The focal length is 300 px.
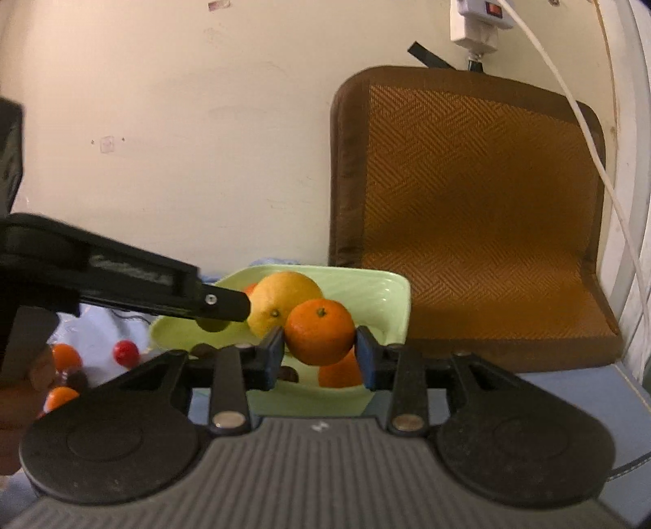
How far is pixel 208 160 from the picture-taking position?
347 millimetres

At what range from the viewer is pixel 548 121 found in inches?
9.58

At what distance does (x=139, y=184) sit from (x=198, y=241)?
0.127 m

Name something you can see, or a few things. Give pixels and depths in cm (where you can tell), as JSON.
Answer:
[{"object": "brown woven cushion", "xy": [480, 220], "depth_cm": 30.0}, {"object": "white cable", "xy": [577, 110]}]

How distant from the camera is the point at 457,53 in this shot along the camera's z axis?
255mm

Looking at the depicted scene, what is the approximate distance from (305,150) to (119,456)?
0.331m

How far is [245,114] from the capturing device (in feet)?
1.047

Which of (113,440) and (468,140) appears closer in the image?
(113,440)

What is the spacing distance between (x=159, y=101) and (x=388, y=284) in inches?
14.44

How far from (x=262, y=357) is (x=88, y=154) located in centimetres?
49.0

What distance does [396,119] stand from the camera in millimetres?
274

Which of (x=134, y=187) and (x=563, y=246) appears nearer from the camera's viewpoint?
(x=563, y=246)

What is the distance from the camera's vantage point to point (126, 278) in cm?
8.4

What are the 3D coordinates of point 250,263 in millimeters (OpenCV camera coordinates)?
(-89, 0, 384)

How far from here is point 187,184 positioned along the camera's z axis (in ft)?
1.186

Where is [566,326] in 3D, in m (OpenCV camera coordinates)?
(0.267, 0.069, 0.242)

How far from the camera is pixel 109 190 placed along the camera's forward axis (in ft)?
1.253

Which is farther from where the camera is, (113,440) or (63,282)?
(63,282)
